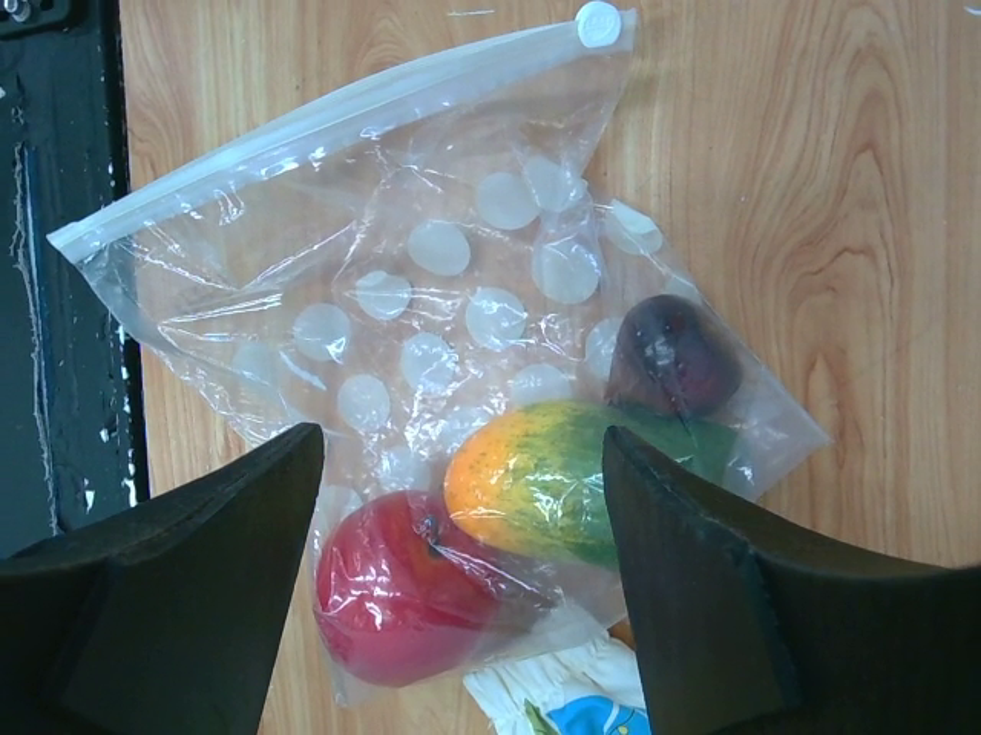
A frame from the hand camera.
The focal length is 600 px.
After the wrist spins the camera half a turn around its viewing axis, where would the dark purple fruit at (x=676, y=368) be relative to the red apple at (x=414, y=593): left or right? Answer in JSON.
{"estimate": "left"}
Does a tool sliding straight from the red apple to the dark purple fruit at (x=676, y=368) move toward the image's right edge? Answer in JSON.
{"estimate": "yes"}
